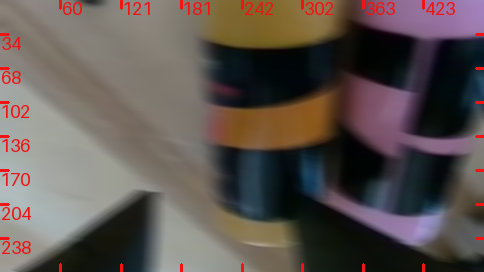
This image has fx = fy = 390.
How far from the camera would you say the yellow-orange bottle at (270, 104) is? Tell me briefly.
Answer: Close to 9.2 cm.
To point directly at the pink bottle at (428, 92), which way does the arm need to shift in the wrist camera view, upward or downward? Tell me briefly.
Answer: Up.
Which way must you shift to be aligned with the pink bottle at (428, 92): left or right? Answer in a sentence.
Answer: I'm going with right.
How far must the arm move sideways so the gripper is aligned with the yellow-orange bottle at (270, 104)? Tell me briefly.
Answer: 0.9 cm right, approximately.
